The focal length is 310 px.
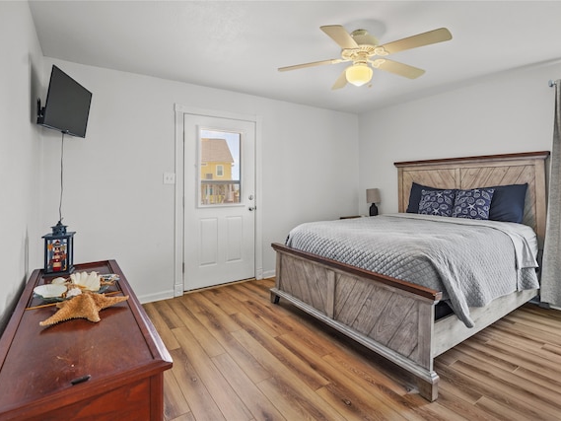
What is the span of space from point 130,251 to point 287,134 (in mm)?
2377

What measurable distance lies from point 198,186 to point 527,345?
3.26 m

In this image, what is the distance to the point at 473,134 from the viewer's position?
349 centimetres

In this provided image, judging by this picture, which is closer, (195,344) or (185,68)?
(195,344)

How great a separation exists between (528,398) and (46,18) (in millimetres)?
3763

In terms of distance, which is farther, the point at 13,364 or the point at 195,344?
the point at 195,344

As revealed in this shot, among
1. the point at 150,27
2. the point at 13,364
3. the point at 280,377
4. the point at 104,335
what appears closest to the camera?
the point at 13,364

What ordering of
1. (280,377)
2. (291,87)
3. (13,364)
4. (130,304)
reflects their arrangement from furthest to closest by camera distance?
(291,87)
(280,377)
(130,304)
(13,364)

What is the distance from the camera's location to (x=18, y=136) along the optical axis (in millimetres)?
1632

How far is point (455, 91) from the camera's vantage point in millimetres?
3634

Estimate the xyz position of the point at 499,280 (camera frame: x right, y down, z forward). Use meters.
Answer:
(1.57, 0.50, 2.20)

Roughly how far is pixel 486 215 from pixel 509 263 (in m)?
0.82

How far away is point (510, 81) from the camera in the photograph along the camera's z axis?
3.16 meters

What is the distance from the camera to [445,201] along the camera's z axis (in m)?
3.39

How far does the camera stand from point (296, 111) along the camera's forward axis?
425 centimetres

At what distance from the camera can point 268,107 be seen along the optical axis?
400 centimetres

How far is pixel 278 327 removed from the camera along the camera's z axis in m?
2.57

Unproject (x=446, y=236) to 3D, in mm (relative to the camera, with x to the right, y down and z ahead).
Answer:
(1171, 181, 2171)

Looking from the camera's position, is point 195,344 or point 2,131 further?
point 195,344

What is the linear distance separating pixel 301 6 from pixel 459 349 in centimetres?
256

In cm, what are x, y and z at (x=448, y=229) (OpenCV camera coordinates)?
(137, 15, 250)

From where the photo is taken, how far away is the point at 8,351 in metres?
1.00

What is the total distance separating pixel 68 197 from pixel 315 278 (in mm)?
2308
